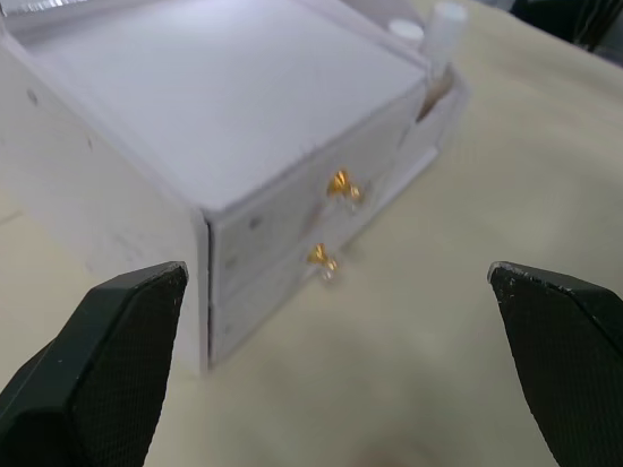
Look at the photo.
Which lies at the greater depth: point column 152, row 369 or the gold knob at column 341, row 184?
The gold knob at column 341, row 184
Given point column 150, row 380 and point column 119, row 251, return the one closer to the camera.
Point column 150, row 380
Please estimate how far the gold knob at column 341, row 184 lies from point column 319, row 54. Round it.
Around 7cm
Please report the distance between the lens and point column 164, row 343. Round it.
Around 8cm
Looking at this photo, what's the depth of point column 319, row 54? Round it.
Around 23cm
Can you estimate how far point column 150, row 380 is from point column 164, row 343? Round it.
Around 1cm
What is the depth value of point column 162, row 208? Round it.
Around 15cm
